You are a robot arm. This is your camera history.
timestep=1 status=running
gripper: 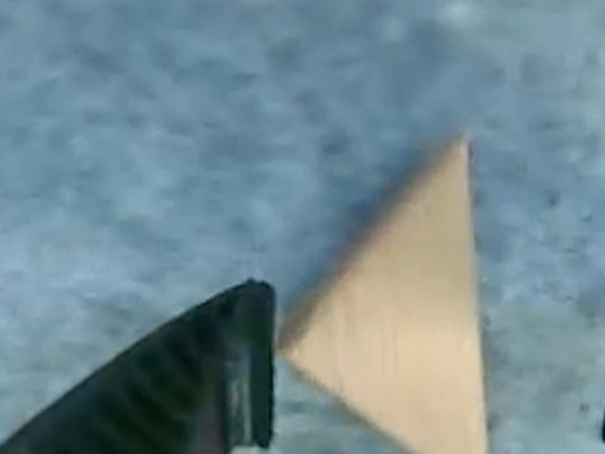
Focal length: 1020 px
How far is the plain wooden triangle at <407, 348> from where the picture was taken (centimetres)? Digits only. 12.3
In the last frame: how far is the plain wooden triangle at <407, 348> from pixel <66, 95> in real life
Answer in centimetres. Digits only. 5.1
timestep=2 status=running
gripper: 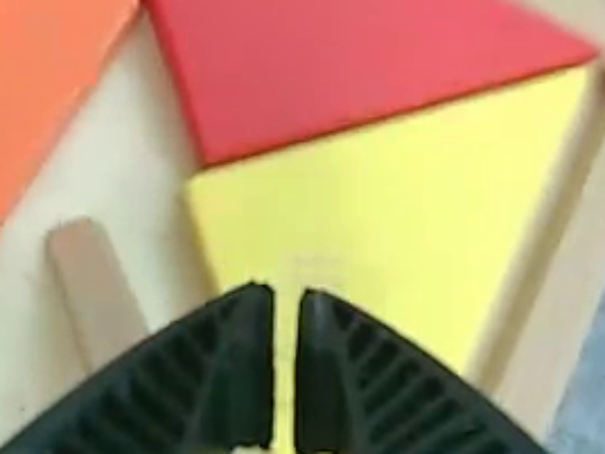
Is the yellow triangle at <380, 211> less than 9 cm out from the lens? nope
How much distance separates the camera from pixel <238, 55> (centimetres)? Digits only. 15.4
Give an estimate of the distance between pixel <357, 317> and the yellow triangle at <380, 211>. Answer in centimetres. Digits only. 4.1
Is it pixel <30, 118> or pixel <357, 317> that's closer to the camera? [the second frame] pixel <357, 317>
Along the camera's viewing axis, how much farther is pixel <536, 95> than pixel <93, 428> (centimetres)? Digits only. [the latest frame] 6.4
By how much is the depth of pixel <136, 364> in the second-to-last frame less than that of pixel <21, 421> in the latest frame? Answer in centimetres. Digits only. 4.1
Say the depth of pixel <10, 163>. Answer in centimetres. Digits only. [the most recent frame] 14.6
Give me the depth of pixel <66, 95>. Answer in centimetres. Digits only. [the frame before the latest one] 12.2
